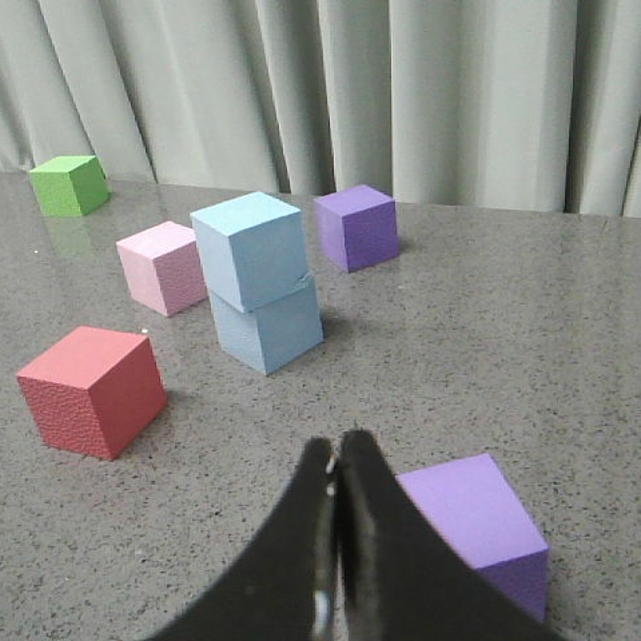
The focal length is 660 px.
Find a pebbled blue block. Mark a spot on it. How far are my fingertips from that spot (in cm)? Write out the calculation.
Where the fingertips would meet: pixel (350, 485), depth ≈ 11.7 cm
Pebbled blue block: pixel (250, 237), depth ≈ 44.9 cm
Forward = object depth - fingertip depth = 44.9 - 11.7 = 33.2 cm
Right of the fingertips ≈ -6.0 cm
Down from the fingertips ≈ -7.9 cm
Straight-line distance = √(forward² + right² + down²) = √(33.2² + (-6.0)² + (-7.9)²) = 34.7 cm
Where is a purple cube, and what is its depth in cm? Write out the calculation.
Pixel: (357, 217)
Edge pixels: (347, 190), (371, 265)
Size in pixels = √((371 - 347)² + (265 - 190)²) = 79 px
True size ≈ 7.8 cm
Depth = focal length × true size / size in pixels = 660 × 7.8 / 79 = 65.2 cm
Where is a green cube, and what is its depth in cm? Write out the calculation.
Pixel: (68, 183)
Edge pixels: (61, 157), (80, 215)
Size in pixels = √((80 - 61)² + (215 - 157)²) = 61 px
True size ≈ 8.2 cm
Depth = focal length × true size / size in pixels = 660 × 8.2 / 61 = 88.7 cm
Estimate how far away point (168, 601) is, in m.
0.340
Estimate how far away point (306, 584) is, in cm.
7.0
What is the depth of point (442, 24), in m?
0.692
